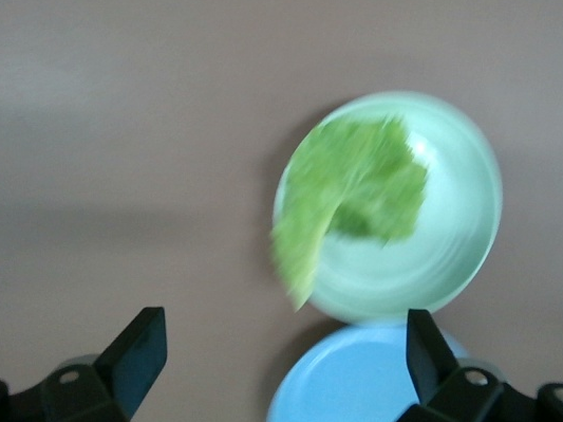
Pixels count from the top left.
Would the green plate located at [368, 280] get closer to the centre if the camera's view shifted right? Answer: yes
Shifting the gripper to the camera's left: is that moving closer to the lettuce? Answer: no
